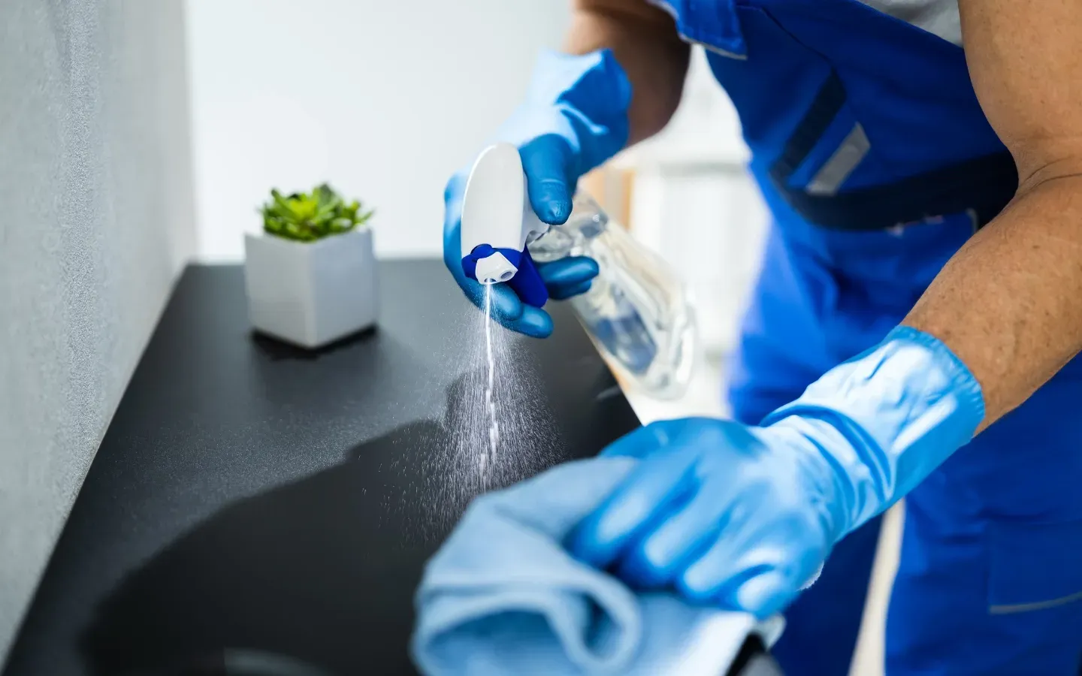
Check whether the distance from the camera to the white square ceramic pot is below 100 centimetres.
Answer: Yes.
From where this photo was taken, how far away is the blue rubber glove near (781, 479)?
Answer: About 57.3 centimetres.
closer to camera: point (832, 71) or point (370, 496)?
Answer: Point (370, 496).
Could you check if point (78, 559) is closer to the camera than 100 centimetres?
Answer: Yes.
Tell me the distance from the camera to point (128, 466).
Answer: About 64.4 centimetres.
